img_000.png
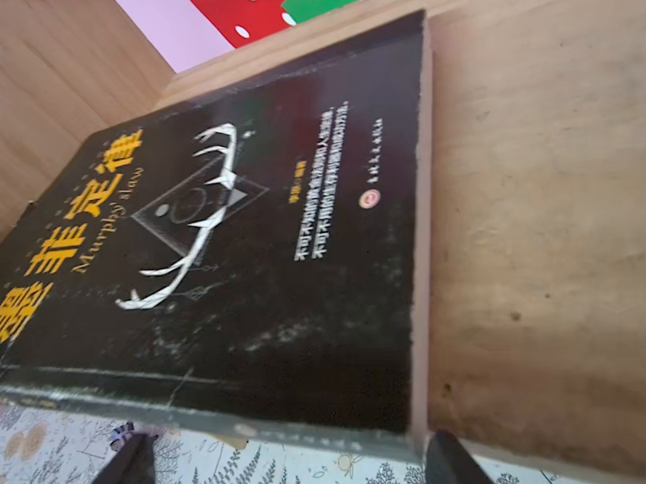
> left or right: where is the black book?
left
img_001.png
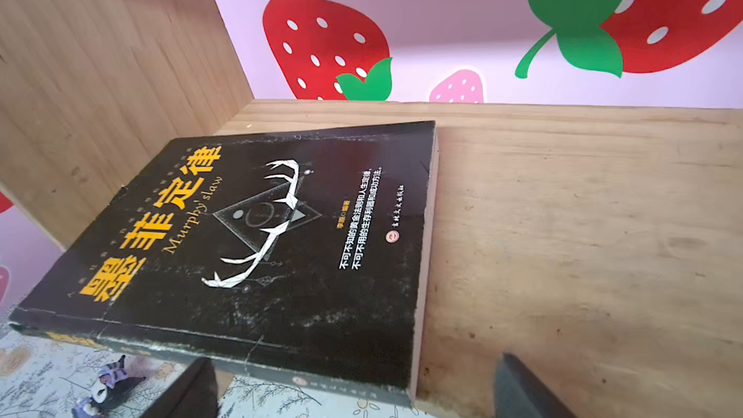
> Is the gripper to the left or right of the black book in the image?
right
